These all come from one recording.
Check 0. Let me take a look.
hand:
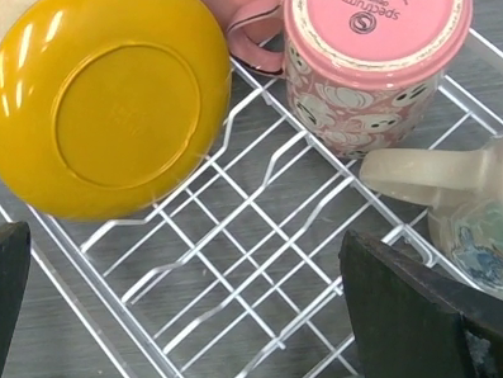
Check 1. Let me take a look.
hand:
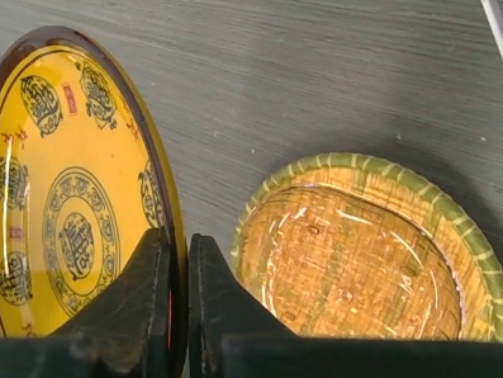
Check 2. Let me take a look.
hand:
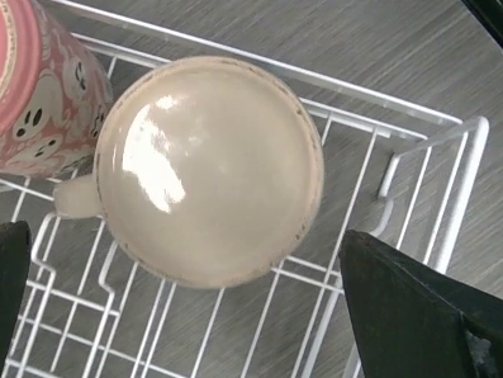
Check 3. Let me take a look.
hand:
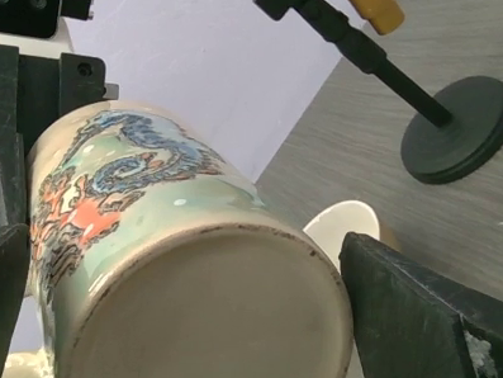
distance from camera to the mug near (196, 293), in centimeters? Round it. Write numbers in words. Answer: twelve centimetres
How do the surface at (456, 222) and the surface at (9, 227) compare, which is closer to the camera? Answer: the surface at (9, 227)
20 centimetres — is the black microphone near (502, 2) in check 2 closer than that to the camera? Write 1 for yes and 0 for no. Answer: 0
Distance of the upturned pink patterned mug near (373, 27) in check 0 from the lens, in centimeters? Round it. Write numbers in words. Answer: twenty-six centimetres
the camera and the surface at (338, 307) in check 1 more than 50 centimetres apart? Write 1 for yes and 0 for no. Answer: 0
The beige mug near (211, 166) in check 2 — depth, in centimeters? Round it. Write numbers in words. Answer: seventeen centimetres
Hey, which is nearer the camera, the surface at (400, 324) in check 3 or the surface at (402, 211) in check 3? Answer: the surface at (400, 324) in check 3
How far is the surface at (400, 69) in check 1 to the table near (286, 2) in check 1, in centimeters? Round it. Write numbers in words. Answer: nine centimetres
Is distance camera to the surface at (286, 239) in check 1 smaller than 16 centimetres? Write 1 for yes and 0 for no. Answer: 0
